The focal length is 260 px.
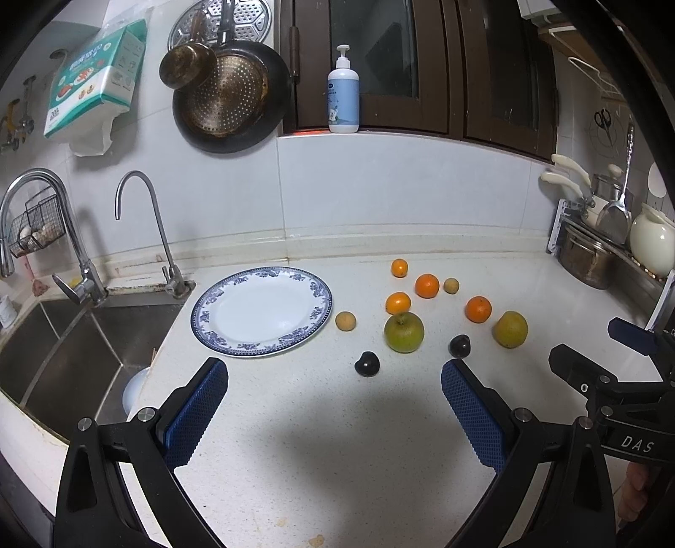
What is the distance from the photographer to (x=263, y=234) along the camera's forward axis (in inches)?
20.19

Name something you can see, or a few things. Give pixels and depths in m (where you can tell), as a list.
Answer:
- sink [63, 350]
- plate [262, 312]: 0.380 m

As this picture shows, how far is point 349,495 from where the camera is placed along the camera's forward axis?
0.544 ft

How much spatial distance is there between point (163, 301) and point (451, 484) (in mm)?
545

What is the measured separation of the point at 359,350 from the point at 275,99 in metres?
0.42

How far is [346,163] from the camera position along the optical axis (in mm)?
448

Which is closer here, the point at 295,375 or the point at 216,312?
the point at 295,375

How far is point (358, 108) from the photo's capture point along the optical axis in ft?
1.34

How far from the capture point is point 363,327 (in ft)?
1.15

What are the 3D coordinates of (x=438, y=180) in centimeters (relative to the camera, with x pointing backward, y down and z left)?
(-47.4, -21.8, -21.3)

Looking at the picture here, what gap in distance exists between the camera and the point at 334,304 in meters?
0.40

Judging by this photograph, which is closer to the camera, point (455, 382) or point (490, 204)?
point (455, 382)

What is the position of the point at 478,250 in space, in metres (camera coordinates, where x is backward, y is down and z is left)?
(-0.549, -0.085, -0.345)

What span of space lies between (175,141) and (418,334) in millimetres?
542

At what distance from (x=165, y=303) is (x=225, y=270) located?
144 mm

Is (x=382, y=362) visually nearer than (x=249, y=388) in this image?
No

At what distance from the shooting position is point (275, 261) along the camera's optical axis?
524 millimetres

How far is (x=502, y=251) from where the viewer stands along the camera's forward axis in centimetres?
55.5
